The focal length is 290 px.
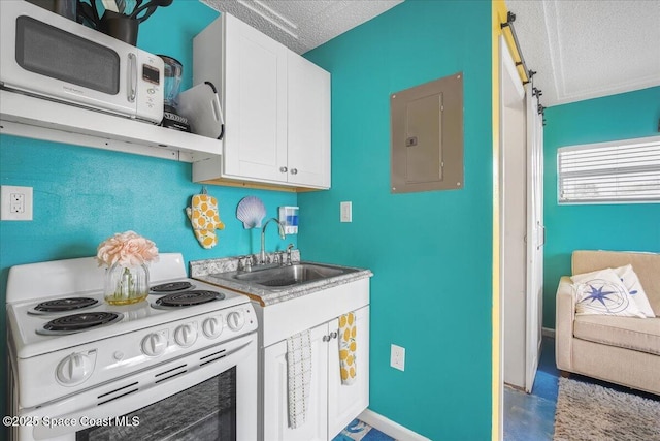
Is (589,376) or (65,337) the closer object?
(65,337)

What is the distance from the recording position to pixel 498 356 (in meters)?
1.44

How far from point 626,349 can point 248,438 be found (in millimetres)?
2612

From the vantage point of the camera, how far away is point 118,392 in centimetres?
81

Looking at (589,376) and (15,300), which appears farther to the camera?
(589,376)

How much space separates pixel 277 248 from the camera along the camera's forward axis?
6.81ft

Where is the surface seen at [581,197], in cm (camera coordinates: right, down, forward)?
(260, -23, 296)

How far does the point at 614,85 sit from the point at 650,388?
2512 mm

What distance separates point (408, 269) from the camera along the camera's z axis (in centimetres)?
164

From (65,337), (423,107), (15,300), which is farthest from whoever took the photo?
(423,107)

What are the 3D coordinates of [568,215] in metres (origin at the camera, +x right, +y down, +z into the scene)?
(2.49, -0.05, 2.98)

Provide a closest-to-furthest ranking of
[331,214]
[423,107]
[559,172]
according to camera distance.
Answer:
[423,107] < [331,214] < [559,172]

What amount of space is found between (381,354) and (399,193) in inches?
38.7

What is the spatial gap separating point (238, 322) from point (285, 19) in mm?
1794

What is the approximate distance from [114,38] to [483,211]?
170 cm

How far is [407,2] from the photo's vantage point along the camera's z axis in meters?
1.63

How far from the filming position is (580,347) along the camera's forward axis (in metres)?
2.21

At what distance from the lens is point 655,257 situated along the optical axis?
95.3 inches

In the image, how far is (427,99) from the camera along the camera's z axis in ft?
5.14

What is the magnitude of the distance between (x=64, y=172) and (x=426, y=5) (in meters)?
1.94

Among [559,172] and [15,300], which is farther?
[559,172]

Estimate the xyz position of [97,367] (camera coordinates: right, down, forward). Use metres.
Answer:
(-0.63, 0.39, 0.77)

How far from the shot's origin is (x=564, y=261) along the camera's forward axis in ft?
9.86
